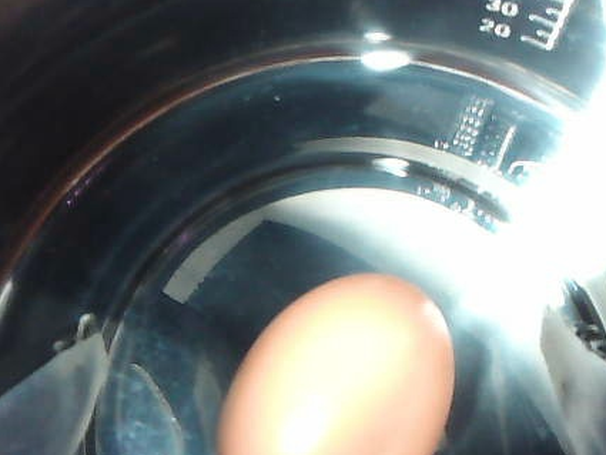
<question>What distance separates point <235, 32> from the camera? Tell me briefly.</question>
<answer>It's 14.0 cm away.</answer>
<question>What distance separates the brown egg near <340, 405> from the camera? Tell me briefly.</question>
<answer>It's 11.3 cm away.</answer>
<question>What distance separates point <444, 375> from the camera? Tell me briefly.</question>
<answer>It's 12.2 cm away.</answer>
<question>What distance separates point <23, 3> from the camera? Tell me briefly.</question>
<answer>It's 11.3 cm away.</answer>
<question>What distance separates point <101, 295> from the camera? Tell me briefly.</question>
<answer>It's 16.9 cm away.</answer>
